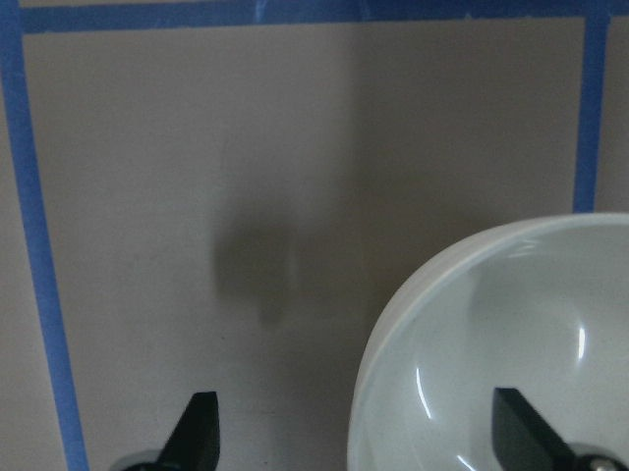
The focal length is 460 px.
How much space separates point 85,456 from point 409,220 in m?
0.188

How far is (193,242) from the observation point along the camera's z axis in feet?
0.641

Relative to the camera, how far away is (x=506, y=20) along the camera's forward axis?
177mm

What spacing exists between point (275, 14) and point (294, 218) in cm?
7.9

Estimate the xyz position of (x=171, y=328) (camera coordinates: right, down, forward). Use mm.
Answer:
(-67, 42, 203)

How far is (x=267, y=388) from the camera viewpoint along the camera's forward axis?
0.213m

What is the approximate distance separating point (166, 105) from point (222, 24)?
3.8 centimetres

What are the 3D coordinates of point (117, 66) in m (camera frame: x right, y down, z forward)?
(-0.079, -0.065, 0.176)

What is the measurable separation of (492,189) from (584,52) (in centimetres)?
6.4

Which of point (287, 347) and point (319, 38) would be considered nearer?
point (319, 38)

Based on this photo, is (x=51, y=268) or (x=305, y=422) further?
(x=305, y=422)

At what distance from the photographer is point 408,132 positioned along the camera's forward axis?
189 mm

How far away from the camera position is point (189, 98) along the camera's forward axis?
180 millimetres

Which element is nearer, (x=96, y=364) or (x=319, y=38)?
(x=319, y=38)

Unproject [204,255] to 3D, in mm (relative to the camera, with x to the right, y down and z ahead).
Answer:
(-50, 9, 197)

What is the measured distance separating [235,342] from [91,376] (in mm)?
67

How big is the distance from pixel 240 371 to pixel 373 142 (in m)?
0.118

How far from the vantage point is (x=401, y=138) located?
18.9cm

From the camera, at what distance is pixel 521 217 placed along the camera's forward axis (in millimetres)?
200

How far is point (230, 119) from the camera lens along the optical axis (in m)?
0.183

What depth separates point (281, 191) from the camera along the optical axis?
19.2 cm
